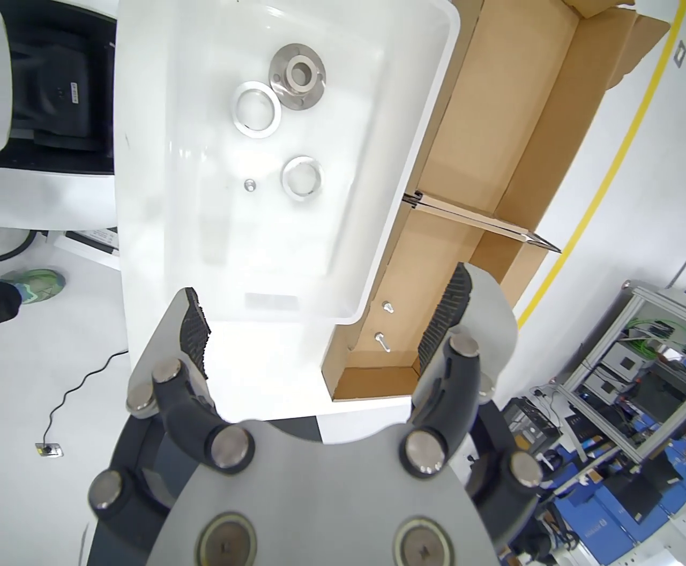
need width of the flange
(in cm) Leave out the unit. 5.4
